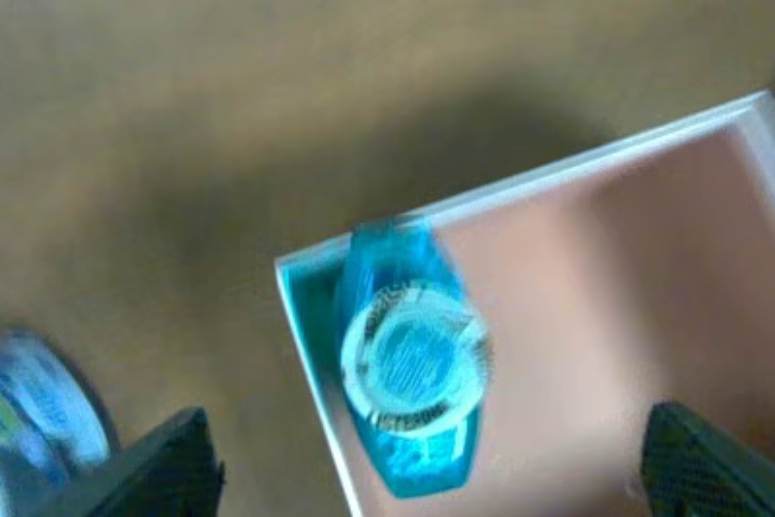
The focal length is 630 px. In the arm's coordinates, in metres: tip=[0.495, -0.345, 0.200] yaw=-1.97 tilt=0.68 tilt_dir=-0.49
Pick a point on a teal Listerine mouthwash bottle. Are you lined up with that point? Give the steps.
Teal Listerine mouthwash bottle: at (417, 351)
Spot straight below the gripper: (419, 418)
Gap right in the picture ~ -0.001 m
Gap up in the picture ~ 0.013 m
Picture right, in the arm's axes = (cos(yaw), sin(yaw)) = (cos(-1.97), sin(-1.97)) = (-0.389, -0.921)
Picture up, in the arm's axes = (-sin(yaw), cos(yaw)) = (0.921, -0.389)
Move = gap right * picture right + gap up * picture up = -0.001 * (-0.389, -0.921) + 0.013 * (0.921, -0.389) = (0.012, -0.004) m
New position = tip + move = (0.495, -0.345) + (0.012, -0.004) = (0.507, -0.349) m
Length of the move = sqrt(0.012**2 + (-0.004)**2) = 0.013 m
Lined up (within 0.02 m)? 0.013 < 0.02, so yes
